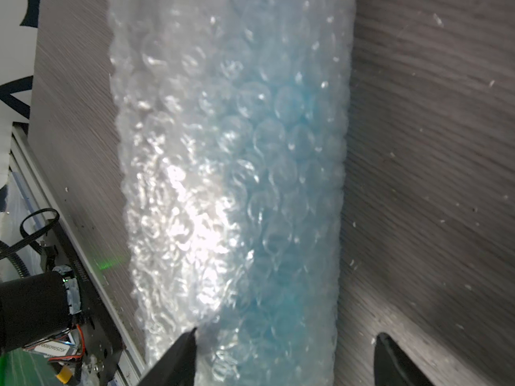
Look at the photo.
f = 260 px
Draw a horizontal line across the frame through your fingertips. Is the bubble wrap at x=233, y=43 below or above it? In the frame, the bubble wrap at x=233, y=43 is above the fingertips.
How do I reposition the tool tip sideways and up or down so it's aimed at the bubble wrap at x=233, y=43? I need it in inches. The move is 1 in to the left and 4 in up.
